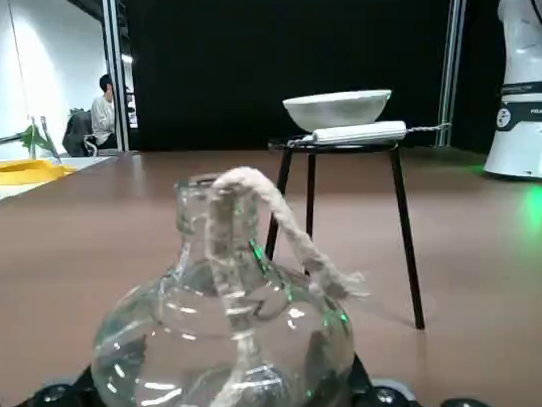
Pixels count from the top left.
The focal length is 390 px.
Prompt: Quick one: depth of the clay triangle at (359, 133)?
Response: 0.223 metres

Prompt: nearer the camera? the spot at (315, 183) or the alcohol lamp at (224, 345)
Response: the alcohol lamp at (224, 345)

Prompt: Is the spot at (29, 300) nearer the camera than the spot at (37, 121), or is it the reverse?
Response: the spot at (29, 300)

